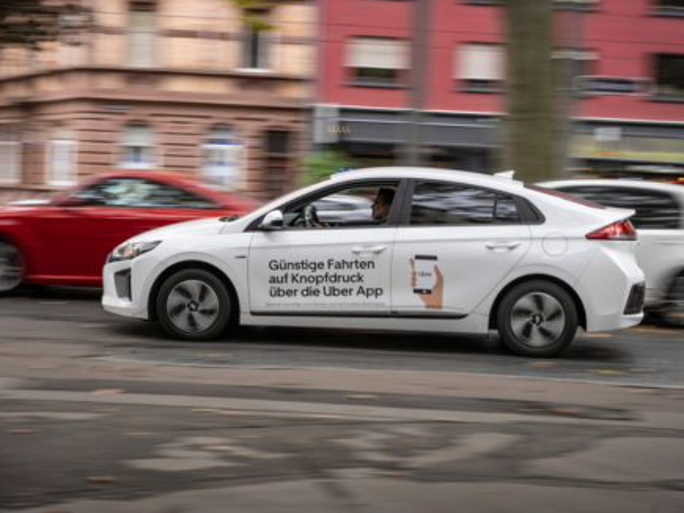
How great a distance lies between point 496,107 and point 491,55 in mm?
1682

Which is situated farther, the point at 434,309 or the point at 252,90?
the point at 252,90

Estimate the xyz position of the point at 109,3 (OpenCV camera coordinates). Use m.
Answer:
(-6.98, -7.57, 30.78)

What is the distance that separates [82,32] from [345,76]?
50.4 ft

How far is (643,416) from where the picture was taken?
615 centimetres

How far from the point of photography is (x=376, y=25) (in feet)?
102

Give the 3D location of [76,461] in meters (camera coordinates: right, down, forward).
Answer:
(-1.21, 0.93, 4.65)

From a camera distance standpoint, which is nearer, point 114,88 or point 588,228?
point 588,228

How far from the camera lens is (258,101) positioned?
30.5m

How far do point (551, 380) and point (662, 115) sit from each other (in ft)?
82.8

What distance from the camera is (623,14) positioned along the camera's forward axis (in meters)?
31.2

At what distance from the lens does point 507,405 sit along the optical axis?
6314 mm

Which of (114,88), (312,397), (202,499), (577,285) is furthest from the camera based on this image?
(114,88)

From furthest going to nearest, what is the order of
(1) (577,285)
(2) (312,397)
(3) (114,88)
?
1. (3) (114,88)
2. (1) (577,285)
3. (2) (312,397)

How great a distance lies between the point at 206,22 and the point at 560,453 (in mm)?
27388

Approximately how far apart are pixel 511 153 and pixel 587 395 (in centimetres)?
689

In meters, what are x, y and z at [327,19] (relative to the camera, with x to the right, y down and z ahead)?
(-0.43, -7.09, 30.94)

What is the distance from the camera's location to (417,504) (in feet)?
13.8

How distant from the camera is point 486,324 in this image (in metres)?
8.28

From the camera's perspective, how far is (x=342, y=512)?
4068 mm

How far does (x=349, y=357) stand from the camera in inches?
317

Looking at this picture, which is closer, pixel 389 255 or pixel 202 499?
pixel 202 499

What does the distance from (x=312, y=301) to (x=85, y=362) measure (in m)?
1.91
